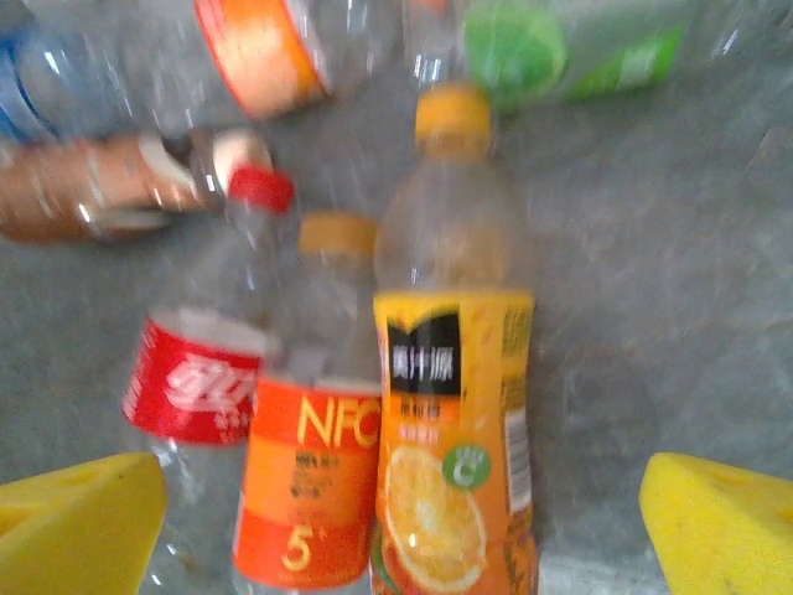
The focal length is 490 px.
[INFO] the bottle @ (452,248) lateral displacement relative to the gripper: 18mm to the right
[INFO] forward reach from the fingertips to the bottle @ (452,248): 95mm
